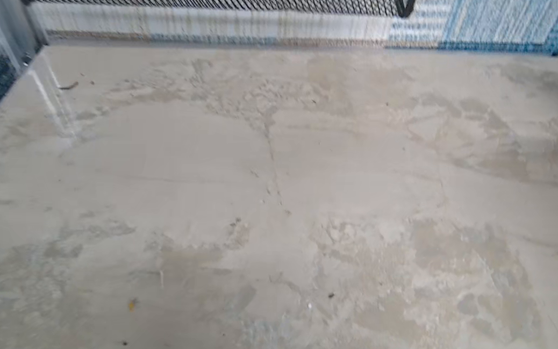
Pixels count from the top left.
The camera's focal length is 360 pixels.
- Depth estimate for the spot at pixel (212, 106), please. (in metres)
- The spot at pixel (212, 106) sits about 0.346 metres away.
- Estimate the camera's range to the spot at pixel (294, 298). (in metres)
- Maybe 0.229 metres.
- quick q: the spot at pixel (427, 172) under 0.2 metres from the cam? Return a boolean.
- False
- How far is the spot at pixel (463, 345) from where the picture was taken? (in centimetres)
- Roughly 21.7 centimetres.
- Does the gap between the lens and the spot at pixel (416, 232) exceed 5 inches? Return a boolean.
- True
